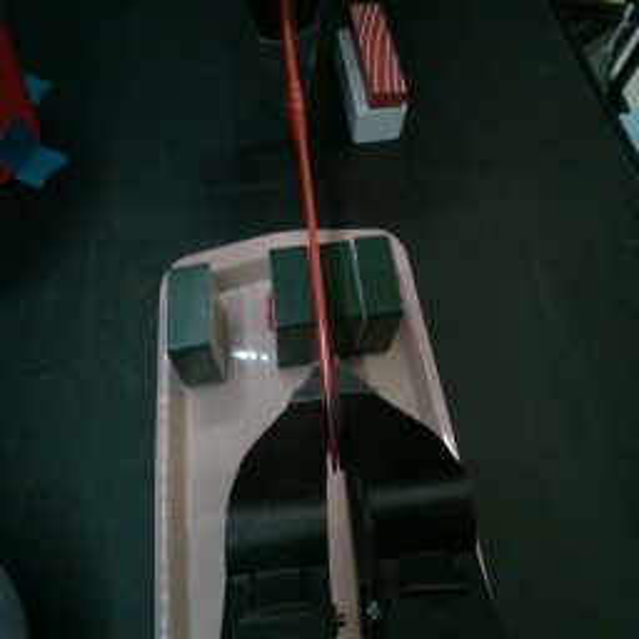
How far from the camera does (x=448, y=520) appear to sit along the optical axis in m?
0.073

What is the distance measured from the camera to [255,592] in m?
0.069

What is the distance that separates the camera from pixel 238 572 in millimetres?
69

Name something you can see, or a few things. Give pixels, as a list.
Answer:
- green sushi roll [338, 300]
- pink tray [185, 475]

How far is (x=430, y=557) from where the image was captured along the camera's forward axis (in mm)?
73

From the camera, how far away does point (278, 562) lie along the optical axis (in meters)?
0.070
